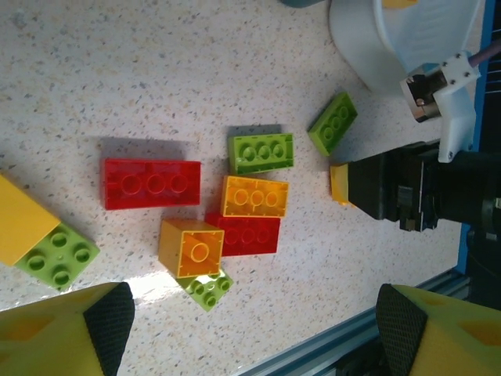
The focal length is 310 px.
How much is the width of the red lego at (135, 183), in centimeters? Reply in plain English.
The red lego at (135, 183) is roughly 3.1 cm across.
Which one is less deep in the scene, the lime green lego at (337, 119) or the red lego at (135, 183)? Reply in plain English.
When the lime green lego at (337, 119) and the red lego at (135, 183) are compared by distance to the camera, the closer is the red lego.
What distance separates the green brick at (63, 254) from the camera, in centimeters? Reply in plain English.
Relative to the camera, the green brick at (63, 254) sits at a depth of 17.7 cm.
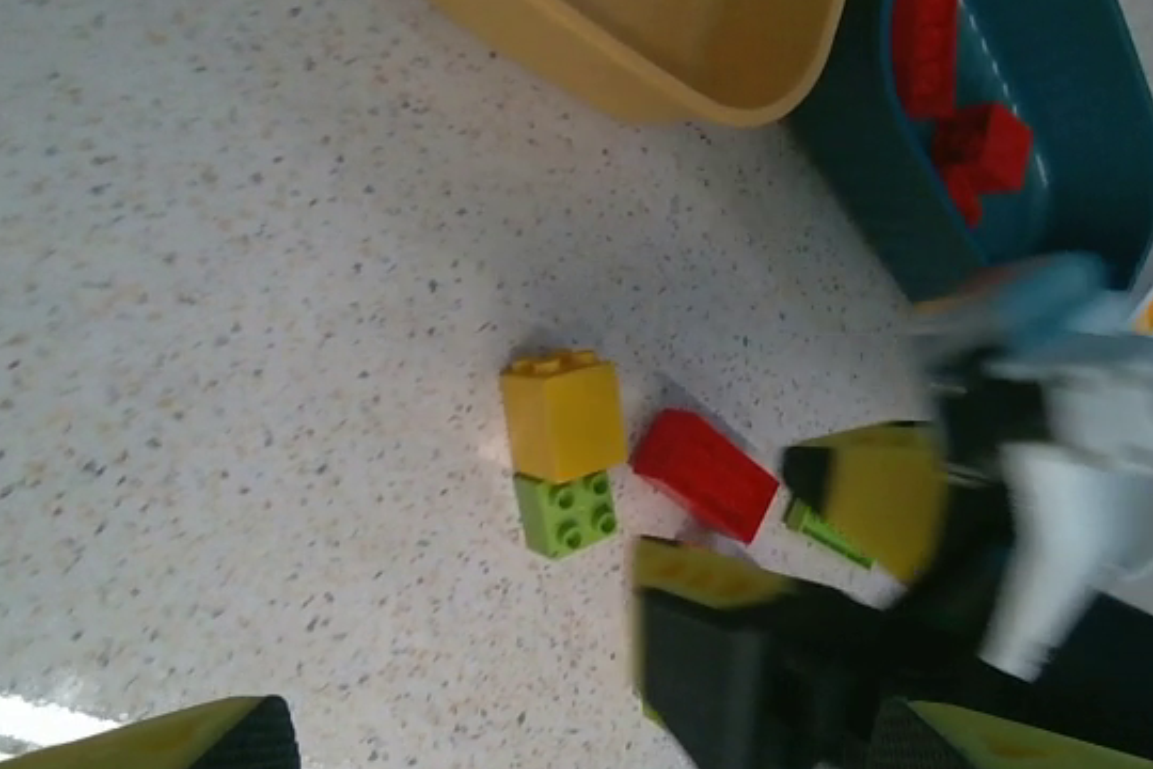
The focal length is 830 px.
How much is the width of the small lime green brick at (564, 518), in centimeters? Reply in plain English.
The small lime green brick at (564, 518) is roughly 3.5 cm across.
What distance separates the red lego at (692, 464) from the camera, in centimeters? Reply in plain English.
Relative to the camera, the red lego at (692, 464) sits at a depth of 34.2 cm.
